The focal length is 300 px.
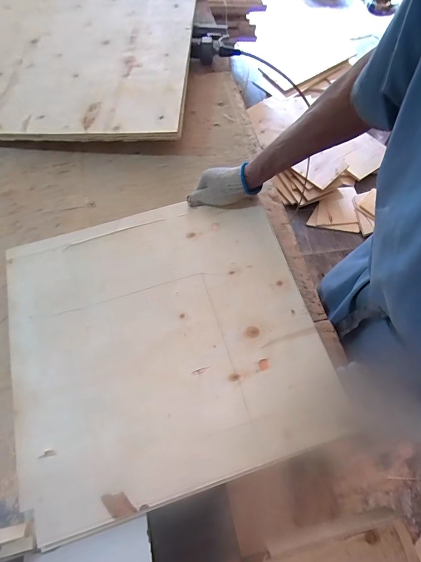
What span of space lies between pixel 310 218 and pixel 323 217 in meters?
0.082

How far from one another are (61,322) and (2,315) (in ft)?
0.427

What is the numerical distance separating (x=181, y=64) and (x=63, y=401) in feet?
2.631

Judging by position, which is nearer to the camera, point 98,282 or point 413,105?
point 413,105

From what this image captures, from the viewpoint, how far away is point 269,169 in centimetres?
53.5

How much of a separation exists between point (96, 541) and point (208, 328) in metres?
0.333

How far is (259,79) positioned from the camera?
6.556 ft

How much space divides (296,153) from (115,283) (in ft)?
1.269

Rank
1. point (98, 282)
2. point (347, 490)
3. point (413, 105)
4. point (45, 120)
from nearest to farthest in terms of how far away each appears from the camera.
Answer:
point (413, 105)
point (98, 282)
point (45, 120)
point (347, 490)

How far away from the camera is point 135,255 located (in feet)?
1.858

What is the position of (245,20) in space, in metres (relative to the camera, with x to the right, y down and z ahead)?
(0.206, -1.439, 1.780)

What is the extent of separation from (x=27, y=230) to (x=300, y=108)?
2.026m

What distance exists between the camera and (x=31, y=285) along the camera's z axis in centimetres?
56.0

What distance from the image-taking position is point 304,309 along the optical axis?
1.624 ft

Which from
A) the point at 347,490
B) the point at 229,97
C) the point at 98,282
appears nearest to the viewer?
the point at 98,282

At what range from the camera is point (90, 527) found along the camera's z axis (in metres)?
0.383

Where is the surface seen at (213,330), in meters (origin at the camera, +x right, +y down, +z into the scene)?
(0.007, 0.085, 0.486)

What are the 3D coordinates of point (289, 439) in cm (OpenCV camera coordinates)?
(11.7, 23.3, 40.8)

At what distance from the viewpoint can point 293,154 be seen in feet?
1.677

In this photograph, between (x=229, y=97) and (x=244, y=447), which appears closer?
(x=244, y=447)

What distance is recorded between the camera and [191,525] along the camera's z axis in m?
0.389

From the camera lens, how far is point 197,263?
0.552 metres

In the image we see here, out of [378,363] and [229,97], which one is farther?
[229,97]
